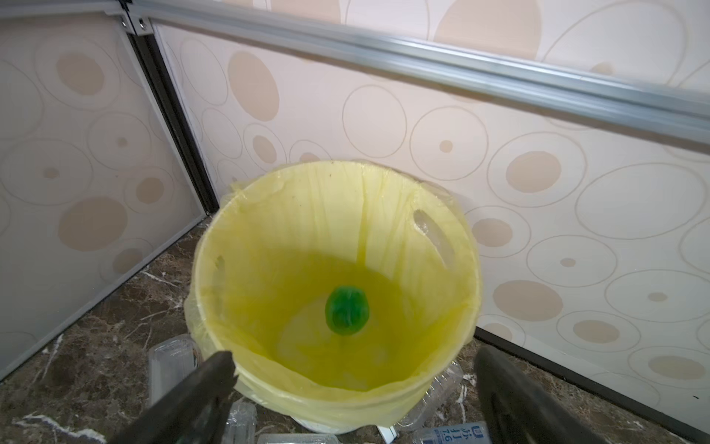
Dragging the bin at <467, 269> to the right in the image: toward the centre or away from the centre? Away from the centre
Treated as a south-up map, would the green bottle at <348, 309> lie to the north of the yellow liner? Yes
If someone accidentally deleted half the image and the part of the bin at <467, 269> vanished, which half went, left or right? Right
